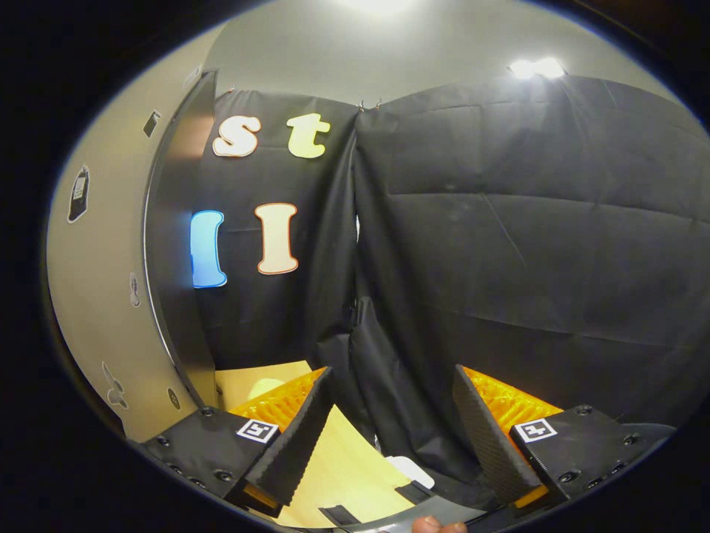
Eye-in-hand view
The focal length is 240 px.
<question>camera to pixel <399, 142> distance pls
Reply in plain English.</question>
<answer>The estimated depth of pixel <399, 142> from the camera is 76.9 centimeters.</answer>
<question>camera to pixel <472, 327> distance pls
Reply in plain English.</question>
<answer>The estimated depth of pixel <472, 327> from the camera is 60.1 centimeters.</answer>
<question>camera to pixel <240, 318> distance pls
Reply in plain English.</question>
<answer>The estimated depth of pixel <240, 318> from the camera is 81.8 centimeters.</answer>
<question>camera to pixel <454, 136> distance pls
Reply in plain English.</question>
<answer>The estimated depth of pixel <454, 136> from the camera is 59.7 centimeters.</answer>
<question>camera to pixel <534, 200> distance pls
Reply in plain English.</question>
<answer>The estimated depth of pixel <534, 200> from the camera is 44.4 centimeters.</answer>
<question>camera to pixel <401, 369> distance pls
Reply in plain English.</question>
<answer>The estimated depth of pixel <401, 369> from the camera is 84.7 centimeters.</answer>
